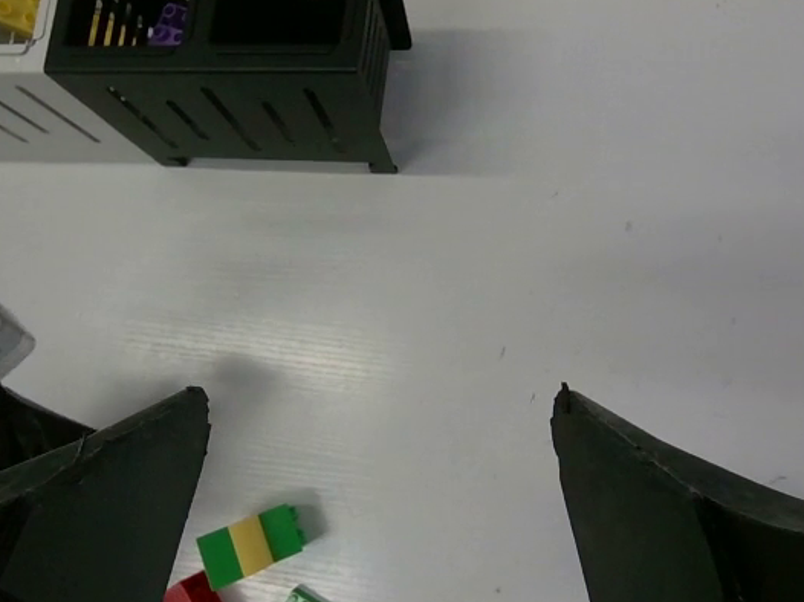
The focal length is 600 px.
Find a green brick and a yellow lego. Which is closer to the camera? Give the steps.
Green brick: at (219, 553), depth ≈ 35.0 cm
Yellow lego: at (14, 2), depth ≈ 40.2 cm
Comparison: 35.0 < 40.2
Closer to the camera: green brick
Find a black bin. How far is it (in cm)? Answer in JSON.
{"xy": [272, 67], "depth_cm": 31.8}
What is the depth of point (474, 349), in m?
0.41
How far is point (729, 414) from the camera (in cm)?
37.4
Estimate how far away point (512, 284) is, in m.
0.41
